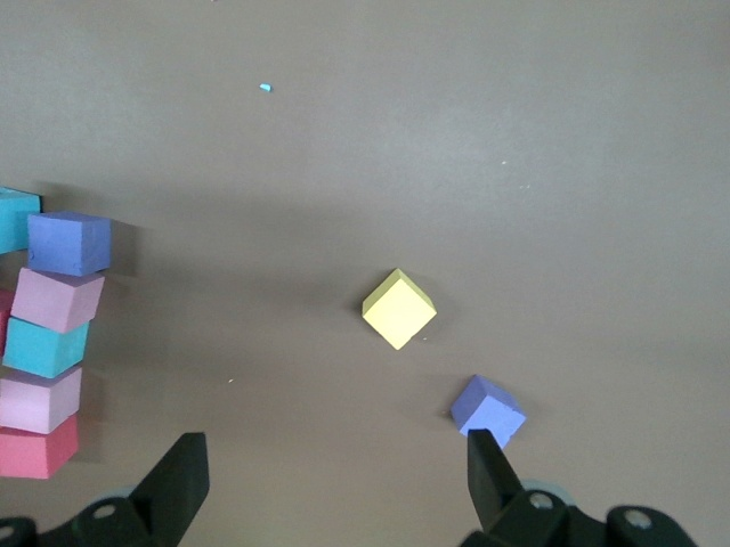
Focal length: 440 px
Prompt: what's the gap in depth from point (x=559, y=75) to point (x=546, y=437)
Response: Roughly 98 mm

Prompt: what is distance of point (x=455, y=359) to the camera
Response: Roughly 572 mm

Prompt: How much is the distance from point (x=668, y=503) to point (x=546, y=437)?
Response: Roughly 209 mm

